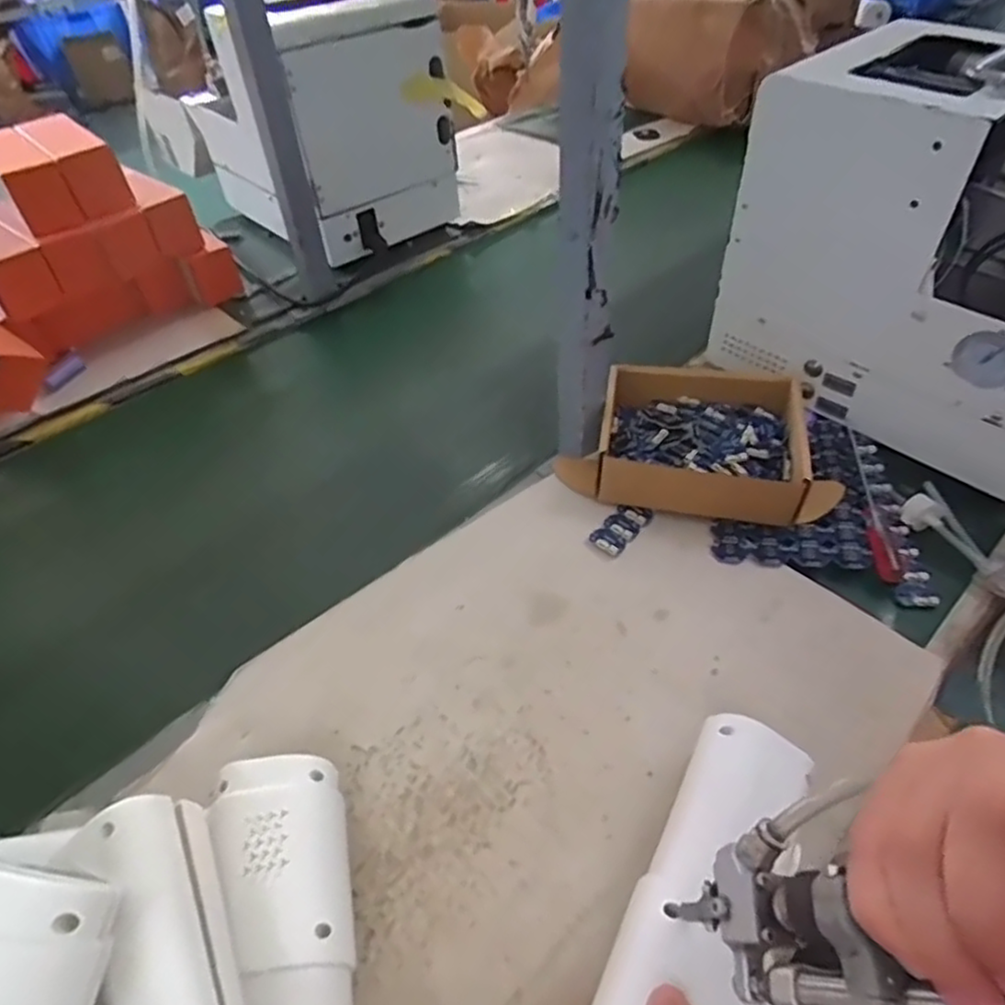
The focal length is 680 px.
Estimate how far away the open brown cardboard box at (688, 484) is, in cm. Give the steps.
Edges: (553, 461), (843, 492)
True size parallel to the image plane: about 25.8 cm
Size in pixels = sqrt((843 - 553)^2 + (492 - 461)^2) = 292 px
Depth = focal length * true size / size in pixels = 680 * 25.8 / 292 = 60.1 cm
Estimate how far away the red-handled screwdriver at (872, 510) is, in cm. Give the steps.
Edges: (852, 431), (893, 585)
True size parallel to the image plane: about 13.5 cm
Size in pixels = sqrt((893 - 852)^2 + (585 - 431)^2) = 159 px
Depth = focal length * true size / size in pixels = 680 * 13.5 / 159 = 57.7 cm
